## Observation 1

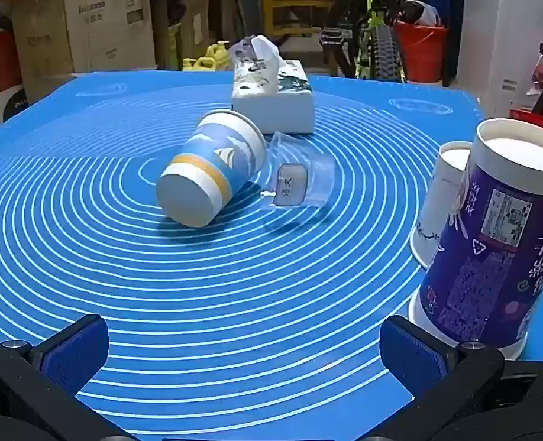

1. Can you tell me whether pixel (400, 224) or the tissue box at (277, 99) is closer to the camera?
pixel (400, 224)
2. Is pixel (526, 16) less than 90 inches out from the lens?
yes
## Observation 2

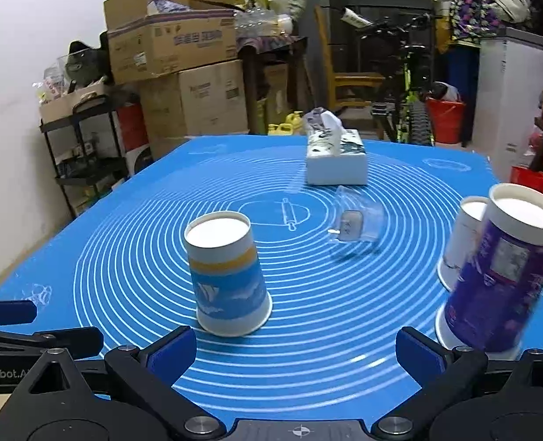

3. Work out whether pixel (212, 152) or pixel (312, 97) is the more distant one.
pixel (312, 97)
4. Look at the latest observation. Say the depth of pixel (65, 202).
51.3 inches
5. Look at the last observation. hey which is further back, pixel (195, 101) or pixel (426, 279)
pixel (195, 101)
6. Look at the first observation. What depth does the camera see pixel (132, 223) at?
13.4 inches
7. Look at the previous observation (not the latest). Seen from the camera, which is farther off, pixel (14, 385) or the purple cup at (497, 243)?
the purple cup at (497, 243)
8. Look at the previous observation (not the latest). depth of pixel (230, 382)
8.6 inches
